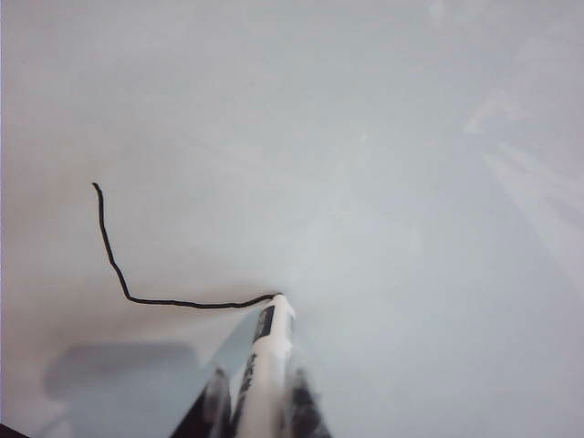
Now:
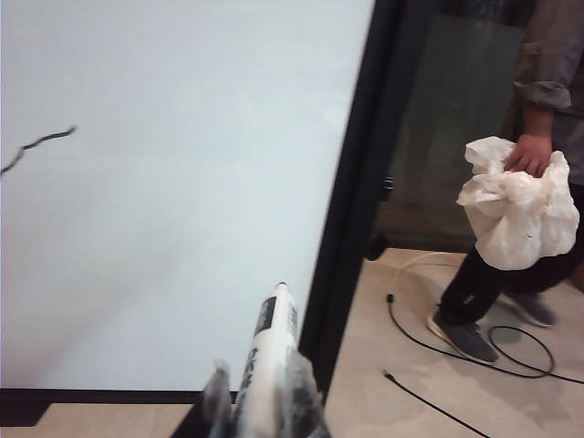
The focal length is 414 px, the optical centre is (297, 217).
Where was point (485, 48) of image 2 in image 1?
out of view
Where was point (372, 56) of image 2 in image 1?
out of view
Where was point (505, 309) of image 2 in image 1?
out of view
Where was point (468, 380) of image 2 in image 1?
out of view
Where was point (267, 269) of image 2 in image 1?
out of view
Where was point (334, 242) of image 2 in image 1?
out of view
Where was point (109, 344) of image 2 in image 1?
out of view
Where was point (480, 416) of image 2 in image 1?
out of view
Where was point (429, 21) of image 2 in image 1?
out of view
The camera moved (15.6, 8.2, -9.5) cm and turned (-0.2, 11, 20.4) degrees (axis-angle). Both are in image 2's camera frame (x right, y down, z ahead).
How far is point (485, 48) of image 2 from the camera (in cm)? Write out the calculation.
Match in image 1: out of view, so can't triangulate
Estimated depth ≈ 182.3 cm
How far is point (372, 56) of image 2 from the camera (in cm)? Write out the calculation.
Match in image 1: out of view, so can't triangulate
Estimated depth ≈ 28.2 cm
